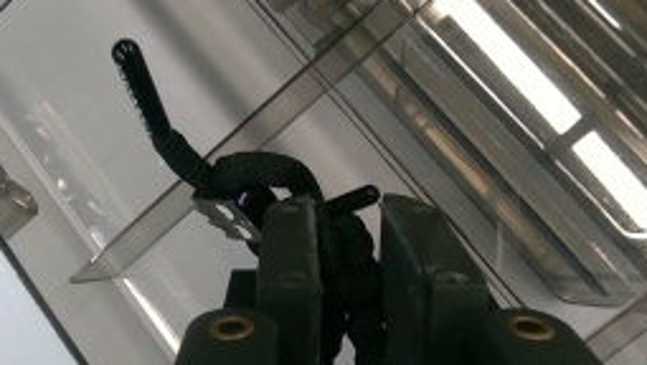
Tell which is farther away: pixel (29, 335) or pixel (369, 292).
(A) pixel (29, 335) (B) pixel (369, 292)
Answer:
(A) pixel (29, 335)
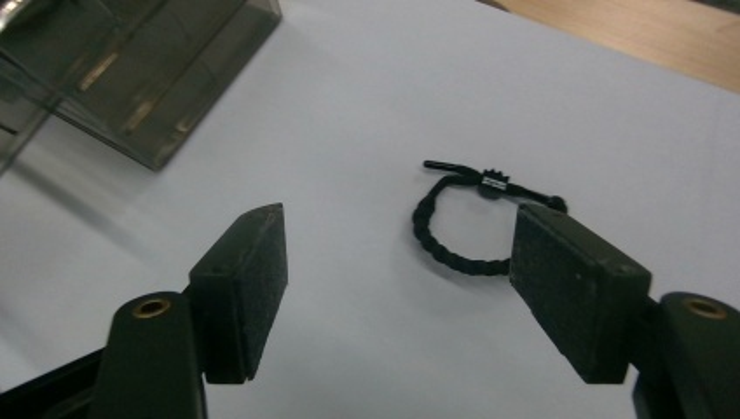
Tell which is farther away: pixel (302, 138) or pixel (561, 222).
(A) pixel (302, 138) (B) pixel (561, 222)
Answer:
(A) pixel (302, 138)
